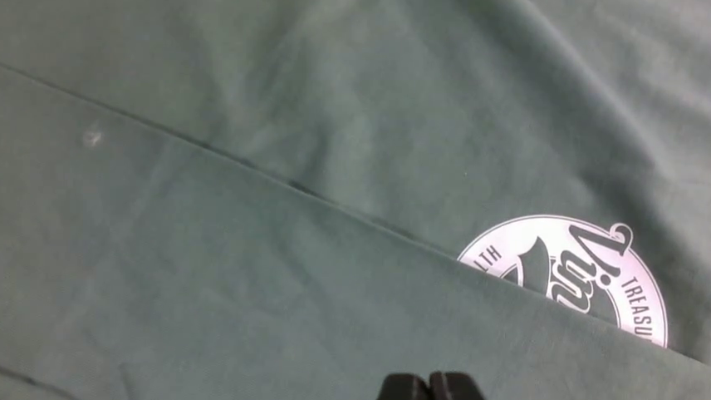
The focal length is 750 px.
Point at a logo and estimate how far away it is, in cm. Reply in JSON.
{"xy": [571, 259], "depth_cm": 28.0}
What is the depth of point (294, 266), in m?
0.272
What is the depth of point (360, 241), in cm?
27.6
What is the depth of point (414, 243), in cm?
27.7
